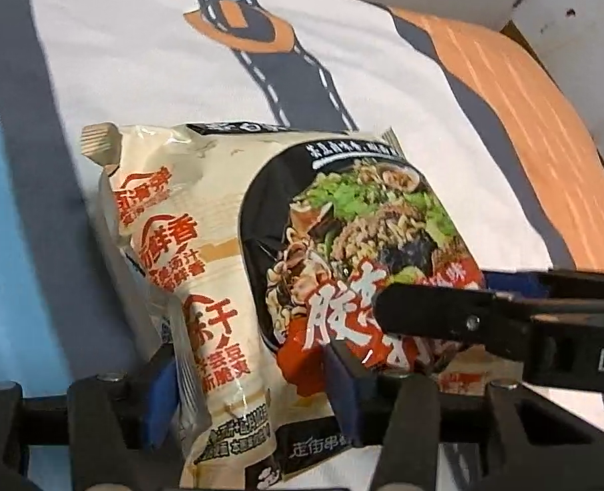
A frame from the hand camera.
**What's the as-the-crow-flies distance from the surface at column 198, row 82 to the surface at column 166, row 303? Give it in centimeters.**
18.3 centimeters

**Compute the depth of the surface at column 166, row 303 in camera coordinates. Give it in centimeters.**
14.6 centimeters

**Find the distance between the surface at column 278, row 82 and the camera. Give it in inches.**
12.4 inches

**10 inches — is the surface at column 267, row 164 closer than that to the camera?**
yes

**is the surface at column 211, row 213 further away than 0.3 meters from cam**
no

